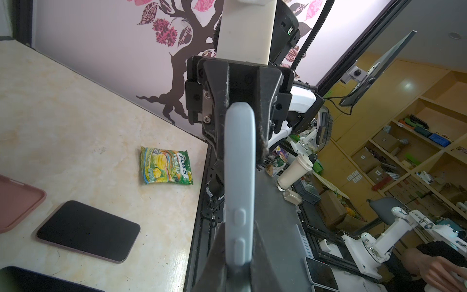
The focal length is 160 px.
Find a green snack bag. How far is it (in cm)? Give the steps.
Location: (164, 165)
Edges: (140, 165), (190, 166)
Span in pixels = sqrt((190 - 140)^2 + (166 - 165)^2) = 50 px
Real span: about 14.7 cm
Depth = focal length * real span / span in pixels = 160 * 14.7 / 50 = 47.0 cm
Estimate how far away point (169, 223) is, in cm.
40.8
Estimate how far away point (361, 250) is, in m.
0.753
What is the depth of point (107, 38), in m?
0.591
